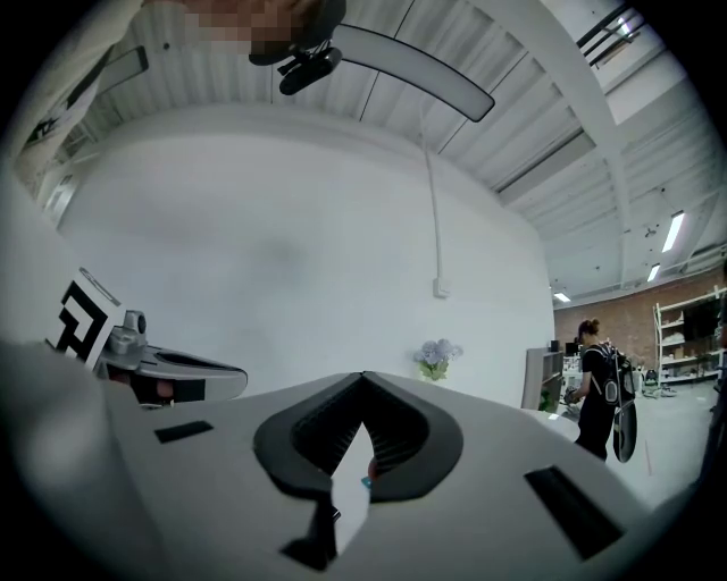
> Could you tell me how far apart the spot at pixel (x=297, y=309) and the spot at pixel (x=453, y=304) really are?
751 millimetres
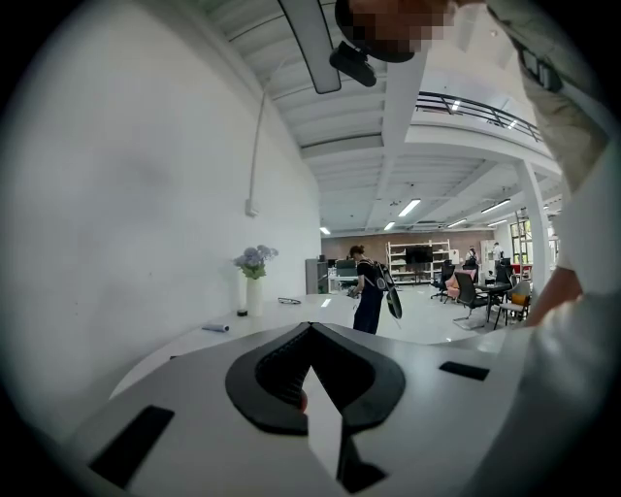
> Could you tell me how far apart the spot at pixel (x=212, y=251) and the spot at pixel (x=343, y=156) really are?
1928 millimetres
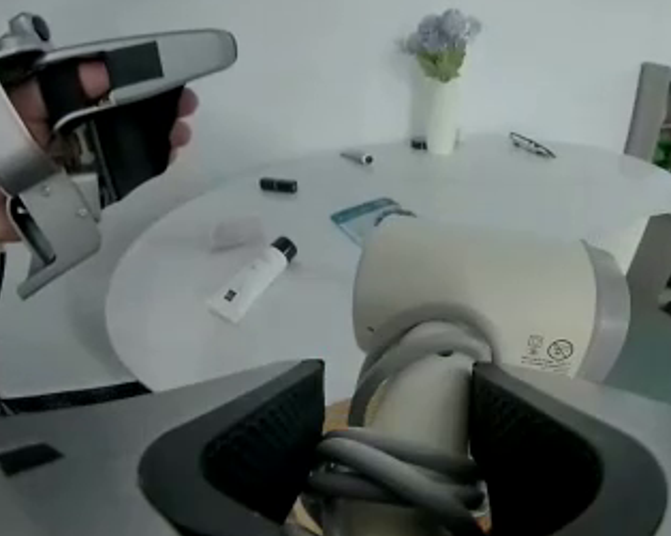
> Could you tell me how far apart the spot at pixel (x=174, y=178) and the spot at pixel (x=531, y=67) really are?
1057 millimetres
